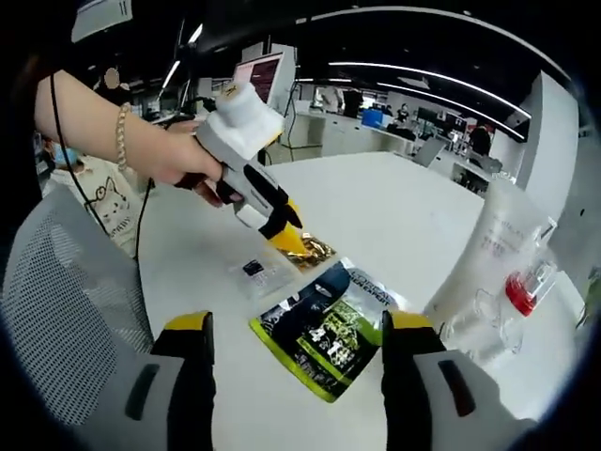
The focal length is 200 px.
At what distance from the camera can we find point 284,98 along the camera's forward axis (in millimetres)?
546

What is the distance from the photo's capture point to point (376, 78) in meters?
3.854

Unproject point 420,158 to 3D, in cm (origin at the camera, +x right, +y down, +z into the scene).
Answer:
(129.9, -71.9, 173.6)

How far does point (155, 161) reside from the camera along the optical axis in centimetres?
15.7

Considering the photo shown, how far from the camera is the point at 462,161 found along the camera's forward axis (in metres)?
1.888

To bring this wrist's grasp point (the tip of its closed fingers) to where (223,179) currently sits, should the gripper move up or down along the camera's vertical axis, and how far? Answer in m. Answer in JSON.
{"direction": "up", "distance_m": 0.101}

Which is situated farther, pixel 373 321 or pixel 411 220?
pixel 411 220

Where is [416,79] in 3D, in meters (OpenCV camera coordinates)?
(2.891, -3.579, 3.191)

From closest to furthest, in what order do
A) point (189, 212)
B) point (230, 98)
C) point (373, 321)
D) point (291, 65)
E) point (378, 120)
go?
1. point (230, 98)
2. point (373, 321)
3. point (189, 212)
4. point (291, 65)
5. point (378, 120)

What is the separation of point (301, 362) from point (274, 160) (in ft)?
9.948

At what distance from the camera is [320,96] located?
14.115 ft

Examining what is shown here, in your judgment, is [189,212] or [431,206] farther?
[431,206]

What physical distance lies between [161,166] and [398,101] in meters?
5.760

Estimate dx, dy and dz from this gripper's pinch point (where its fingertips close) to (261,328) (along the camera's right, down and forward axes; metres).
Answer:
(-0.049, 0.051, 0.056)

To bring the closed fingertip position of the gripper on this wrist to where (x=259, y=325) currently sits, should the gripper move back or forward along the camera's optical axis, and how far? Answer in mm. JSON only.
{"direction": "forward", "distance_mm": 59}

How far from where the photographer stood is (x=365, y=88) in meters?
4.121

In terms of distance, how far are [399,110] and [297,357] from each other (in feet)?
18.859

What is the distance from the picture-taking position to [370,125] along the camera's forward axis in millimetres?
2378

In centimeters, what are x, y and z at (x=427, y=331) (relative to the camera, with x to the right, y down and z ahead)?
(5.9, 4.8, 6.7)

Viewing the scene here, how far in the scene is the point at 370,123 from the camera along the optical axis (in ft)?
7.797

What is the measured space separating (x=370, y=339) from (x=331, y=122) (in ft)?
10.072

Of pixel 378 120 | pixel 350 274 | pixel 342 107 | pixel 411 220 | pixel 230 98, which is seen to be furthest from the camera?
pixel 342 107

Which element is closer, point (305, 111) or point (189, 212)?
point (189, 212)

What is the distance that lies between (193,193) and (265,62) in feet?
1.657

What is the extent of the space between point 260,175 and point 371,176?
18.76 inches

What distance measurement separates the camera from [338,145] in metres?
2.736

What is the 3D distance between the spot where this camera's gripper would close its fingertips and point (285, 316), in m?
0.085
